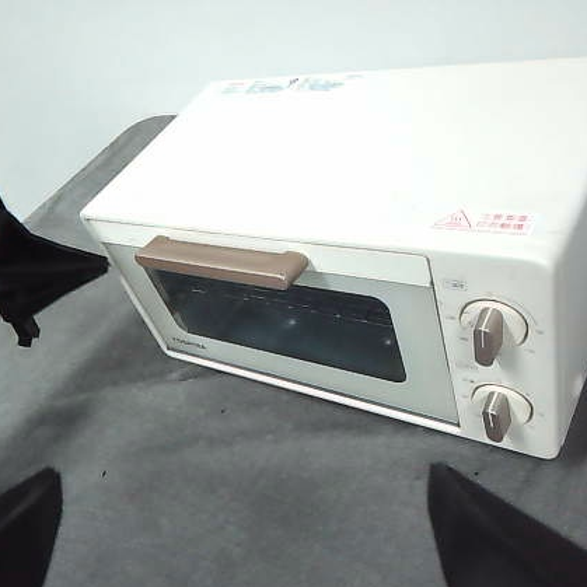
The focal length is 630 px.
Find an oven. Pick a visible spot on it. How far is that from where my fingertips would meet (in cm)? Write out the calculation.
Where the fingertips would meet: at (248, 486), depth ≈ 12.3 cm
Oven: at (373, 156), depth ≈ 42.8 cm
Forward = object depth - fingertip depth = 42.8 - 12.3 = 30.5 cm
Right of the fingertips ≈ 8.7 cm
Down from the fingertips ≈ -15.0 cm
Total distance = √(forward² + right² + down²) = √(30.5² + 8.7² + (-15.0)²) = 35.1 cm
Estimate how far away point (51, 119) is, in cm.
127.5
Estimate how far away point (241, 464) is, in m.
0.540
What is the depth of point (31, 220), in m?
1.008
